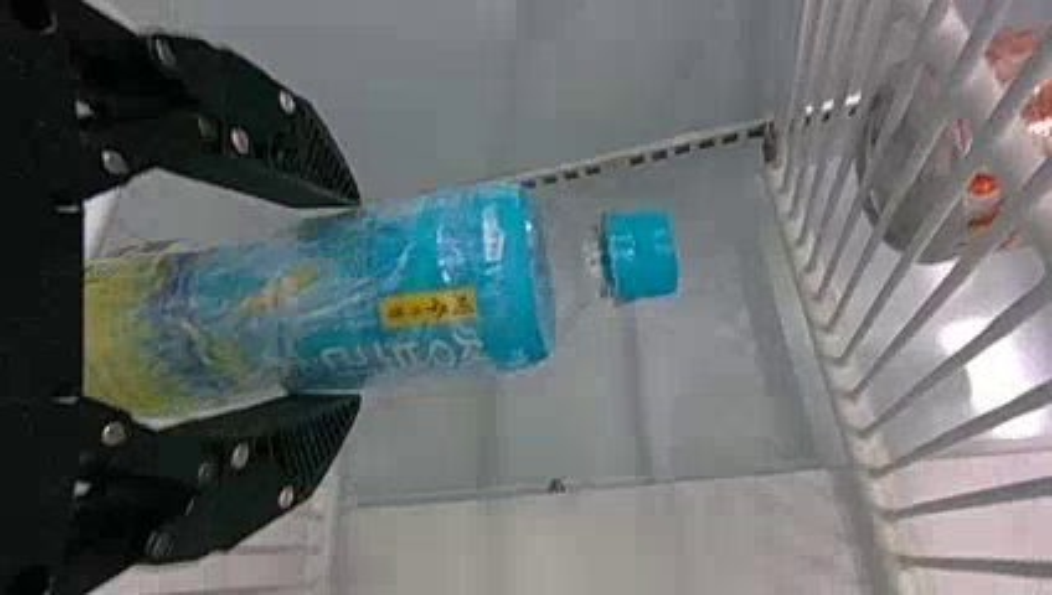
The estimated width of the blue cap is 20 millimetres.
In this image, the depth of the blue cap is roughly 149 millimetres.
